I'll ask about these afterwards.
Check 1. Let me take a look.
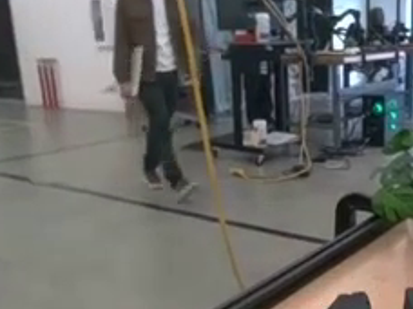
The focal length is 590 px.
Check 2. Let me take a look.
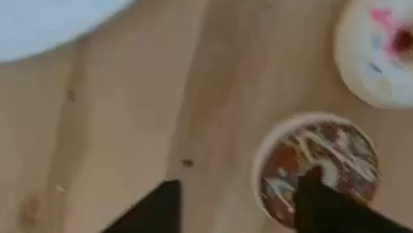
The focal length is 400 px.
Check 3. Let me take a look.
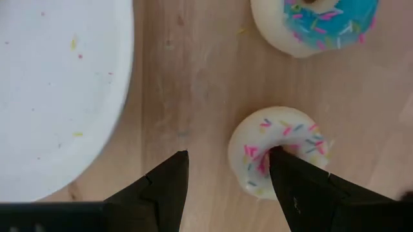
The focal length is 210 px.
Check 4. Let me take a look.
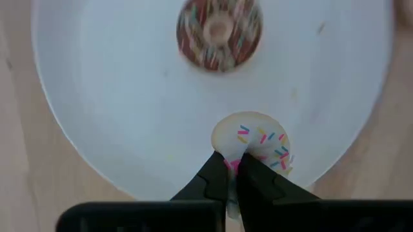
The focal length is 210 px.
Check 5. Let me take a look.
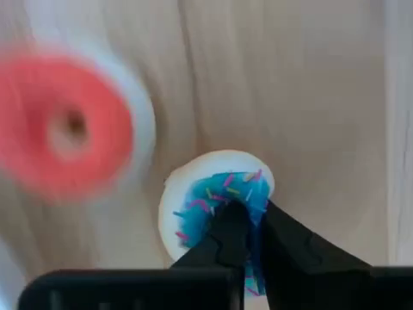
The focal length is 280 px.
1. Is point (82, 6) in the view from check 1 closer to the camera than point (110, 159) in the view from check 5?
No
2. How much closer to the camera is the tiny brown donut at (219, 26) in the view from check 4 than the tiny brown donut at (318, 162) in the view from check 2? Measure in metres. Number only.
0.03
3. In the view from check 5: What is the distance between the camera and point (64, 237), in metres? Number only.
0.11
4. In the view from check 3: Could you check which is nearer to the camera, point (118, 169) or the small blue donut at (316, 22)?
small blue donut at (316, 22)
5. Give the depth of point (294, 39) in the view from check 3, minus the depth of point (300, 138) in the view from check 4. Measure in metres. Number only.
-0.05
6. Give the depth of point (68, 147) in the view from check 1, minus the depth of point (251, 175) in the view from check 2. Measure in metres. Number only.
5.28
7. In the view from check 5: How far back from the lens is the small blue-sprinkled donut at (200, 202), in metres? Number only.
0.09
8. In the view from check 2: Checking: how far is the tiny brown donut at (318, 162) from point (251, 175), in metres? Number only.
0.04
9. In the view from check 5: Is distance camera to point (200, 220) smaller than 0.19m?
Yes
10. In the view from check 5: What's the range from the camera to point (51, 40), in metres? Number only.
0.09
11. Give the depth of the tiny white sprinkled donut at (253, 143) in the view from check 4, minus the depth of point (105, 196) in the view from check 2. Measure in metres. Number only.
-0.08
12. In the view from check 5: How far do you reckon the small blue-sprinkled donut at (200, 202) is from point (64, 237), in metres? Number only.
0.06
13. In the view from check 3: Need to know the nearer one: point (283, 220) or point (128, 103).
point (128, 103)
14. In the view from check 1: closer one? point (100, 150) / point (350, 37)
point (350, 37)
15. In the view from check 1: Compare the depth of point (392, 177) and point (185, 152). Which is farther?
point (185, 152)
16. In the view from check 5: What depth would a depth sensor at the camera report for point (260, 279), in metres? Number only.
0.09
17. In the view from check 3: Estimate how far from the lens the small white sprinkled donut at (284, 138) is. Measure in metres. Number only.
0.10
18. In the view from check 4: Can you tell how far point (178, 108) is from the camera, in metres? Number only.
0.15
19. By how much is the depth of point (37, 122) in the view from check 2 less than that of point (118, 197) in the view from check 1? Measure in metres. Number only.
3.76
